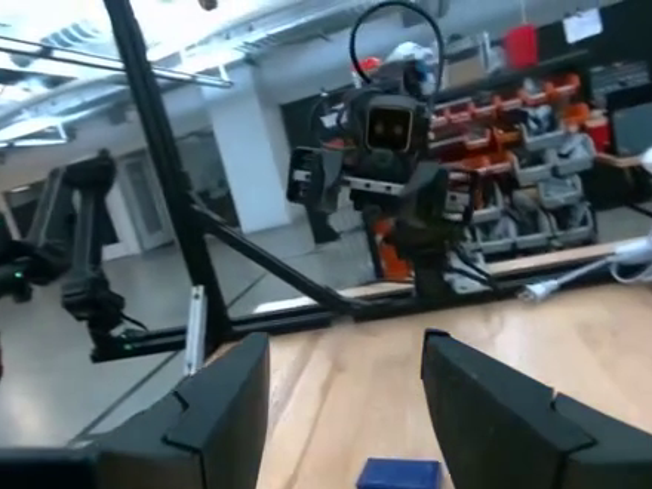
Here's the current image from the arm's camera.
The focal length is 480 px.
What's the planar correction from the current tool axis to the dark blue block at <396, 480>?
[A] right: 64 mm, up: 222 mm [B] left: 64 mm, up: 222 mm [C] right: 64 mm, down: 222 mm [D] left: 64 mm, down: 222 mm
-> C
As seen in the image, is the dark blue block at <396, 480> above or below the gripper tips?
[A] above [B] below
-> B
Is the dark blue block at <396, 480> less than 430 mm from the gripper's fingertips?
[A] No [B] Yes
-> B
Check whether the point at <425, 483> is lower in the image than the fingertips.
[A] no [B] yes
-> B
